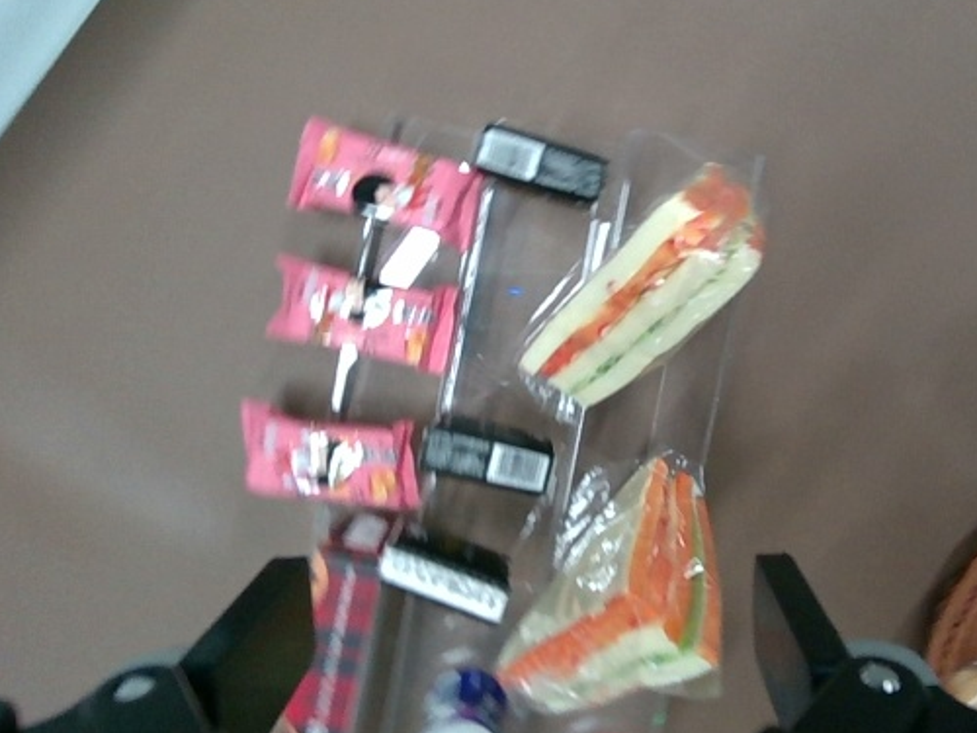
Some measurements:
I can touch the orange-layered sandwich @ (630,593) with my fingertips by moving 28mm to the right, 92mm down and 159mm forward.
